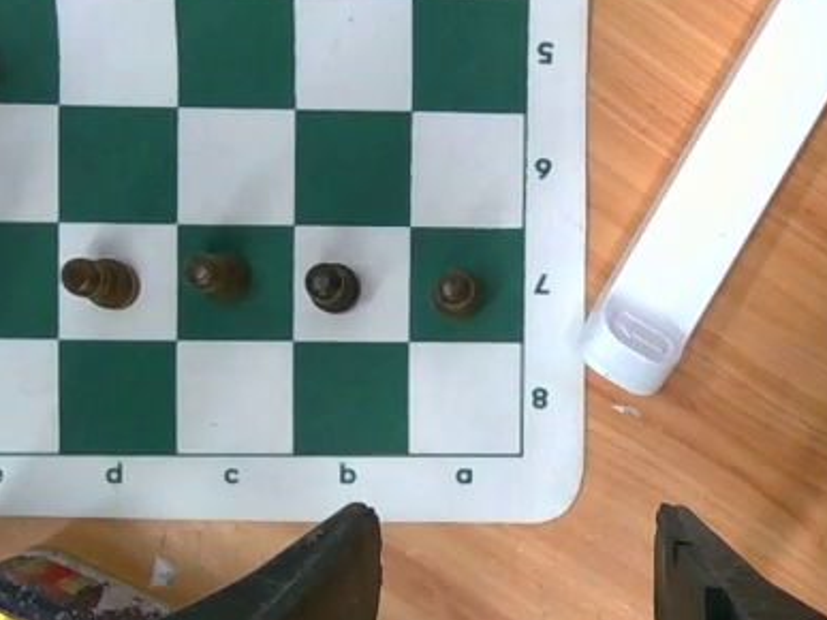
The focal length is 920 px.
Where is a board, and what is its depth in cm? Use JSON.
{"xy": [285, 95], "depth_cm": 29.2}
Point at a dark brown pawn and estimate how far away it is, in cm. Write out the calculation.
Position in the image: (97, 276)
Edges: (62, 280), (137, 286)
Apparent size = √((137 - 62)² + (286 - 280)²) = 75 px
Physical size ≈ 2.2 cm
Distance from the camera = focal length · physical size / apparent size = 920 · 2.2 / 75 = 27.0 cm
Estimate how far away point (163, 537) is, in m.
0.295
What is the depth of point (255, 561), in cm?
29.8
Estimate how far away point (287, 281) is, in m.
0.294
